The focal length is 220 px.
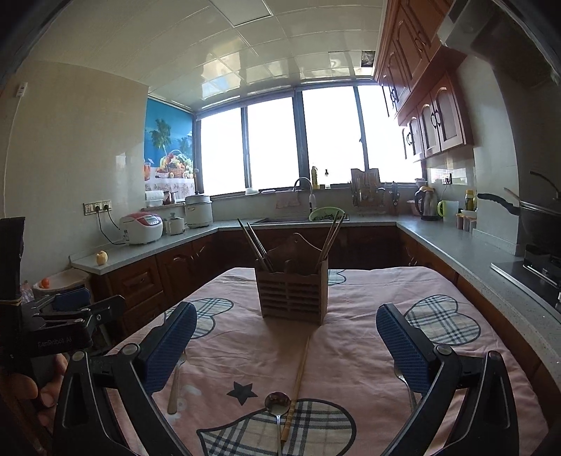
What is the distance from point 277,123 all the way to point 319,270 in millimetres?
2070

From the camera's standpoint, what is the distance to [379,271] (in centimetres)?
63.5

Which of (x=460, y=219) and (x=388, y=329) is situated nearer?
(x=388, y=329)

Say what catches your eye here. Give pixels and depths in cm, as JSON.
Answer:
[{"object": "spoon", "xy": [278, 407], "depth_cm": 21.0}, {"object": "single chopstick", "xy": [298, 379], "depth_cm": 26.1}]

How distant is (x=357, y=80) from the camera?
5.496 feet

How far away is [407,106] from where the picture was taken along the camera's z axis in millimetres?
1126

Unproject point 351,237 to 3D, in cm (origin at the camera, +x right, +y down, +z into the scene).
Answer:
(44.5, -1.5, 139.5)

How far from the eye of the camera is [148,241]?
1.164 meters

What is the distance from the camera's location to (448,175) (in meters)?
1.260

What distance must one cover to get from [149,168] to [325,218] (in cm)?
163.5

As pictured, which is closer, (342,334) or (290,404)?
(290,404)

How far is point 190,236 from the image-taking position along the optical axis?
4.449ft

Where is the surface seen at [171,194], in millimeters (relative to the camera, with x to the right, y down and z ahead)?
(-1089, -441, 1847)

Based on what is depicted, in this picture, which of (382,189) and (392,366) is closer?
(392,366)

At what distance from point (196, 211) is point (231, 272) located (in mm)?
1176

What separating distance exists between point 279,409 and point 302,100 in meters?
2.365

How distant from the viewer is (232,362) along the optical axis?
30.5cm

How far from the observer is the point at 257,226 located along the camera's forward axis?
157.4cm
